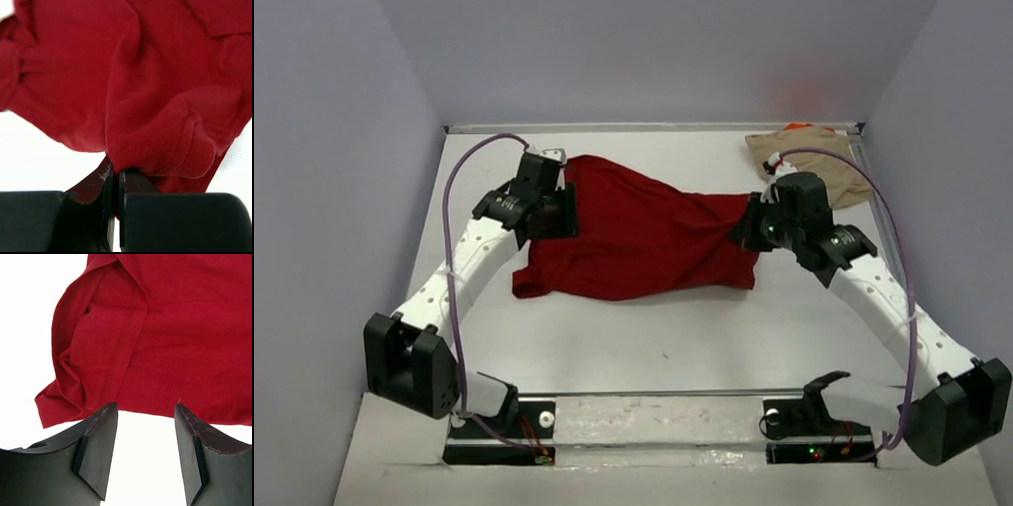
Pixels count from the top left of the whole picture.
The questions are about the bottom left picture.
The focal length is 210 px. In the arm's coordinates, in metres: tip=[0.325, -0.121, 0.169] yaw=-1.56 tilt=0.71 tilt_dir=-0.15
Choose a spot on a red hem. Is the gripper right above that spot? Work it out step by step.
Red hem: pixel (157, 406)
Where the gripper would land: (136, 376)
Gap right in the picture: about 0.030 m
Gap up in the picture: about -0.044 m
Picture right, in the arm's axes = (cos(yaw), sin(yaw)) = (cos(-1.56), sin(-1.56)) = (0.011, -1.000)
Picture up, in the arm's axes = (-sin(yaw), cos(yaw)) = (1.000, 0.011)
Move = gap right * picture right + gap up * picture up = 0.030 * (0.011, -1.000) + (-0.044) * (1.000, 0.011) = (-0.044, -0.030) m
New position = tip + move = (0.325, -0.121) + (-0.044, -0.030) = (0.281, -0.151) m
Distance to move = sqrt((-0.044)^2 + (-0.030)^2) = 0.053 m
Lined up (within 0.02 m)? 0.053 >= 0.02, so no
